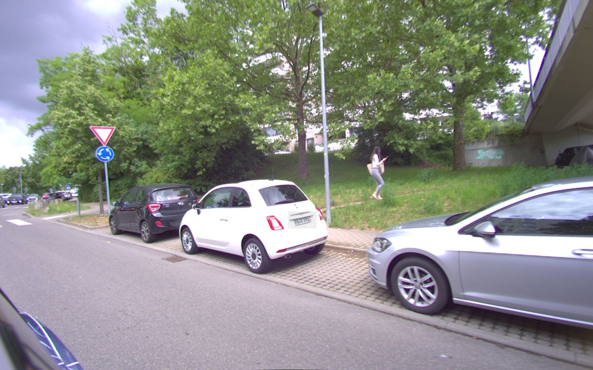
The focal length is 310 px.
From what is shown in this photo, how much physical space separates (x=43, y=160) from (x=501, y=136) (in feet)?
148

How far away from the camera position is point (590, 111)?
18.1 metres

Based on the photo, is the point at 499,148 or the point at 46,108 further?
the point at 46,108

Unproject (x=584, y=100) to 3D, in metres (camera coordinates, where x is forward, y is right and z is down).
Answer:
(13.70, 12.99, -3.59)

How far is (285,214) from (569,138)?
86.6 feet

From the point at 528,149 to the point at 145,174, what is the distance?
29.4 meters

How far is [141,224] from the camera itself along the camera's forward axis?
8.01 metres

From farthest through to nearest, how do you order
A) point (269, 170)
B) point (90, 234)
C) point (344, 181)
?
point (269, 170)
point (344, 181)
point (90, 234)

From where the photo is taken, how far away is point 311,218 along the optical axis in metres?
5.36

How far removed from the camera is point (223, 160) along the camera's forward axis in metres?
20.8

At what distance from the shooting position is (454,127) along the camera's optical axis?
1679cm

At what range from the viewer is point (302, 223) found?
5.19 meters

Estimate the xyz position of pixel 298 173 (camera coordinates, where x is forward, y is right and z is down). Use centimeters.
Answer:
(1812, 38, -58)

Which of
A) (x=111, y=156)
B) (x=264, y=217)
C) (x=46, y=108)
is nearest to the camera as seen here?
(x=264, y=217)

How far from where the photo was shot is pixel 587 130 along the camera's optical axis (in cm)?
2147

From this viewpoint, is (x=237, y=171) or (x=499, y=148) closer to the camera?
(x=237, y=171)

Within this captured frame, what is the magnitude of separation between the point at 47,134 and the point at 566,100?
45.4 m

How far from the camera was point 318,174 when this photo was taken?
19782 mm

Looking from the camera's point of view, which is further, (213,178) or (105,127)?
(213,178)

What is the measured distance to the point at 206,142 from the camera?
634 inches

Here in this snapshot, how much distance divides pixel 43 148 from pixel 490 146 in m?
50.2

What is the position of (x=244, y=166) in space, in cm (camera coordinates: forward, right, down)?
(2096, -323, -118)

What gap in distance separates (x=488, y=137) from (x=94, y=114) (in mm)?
28225
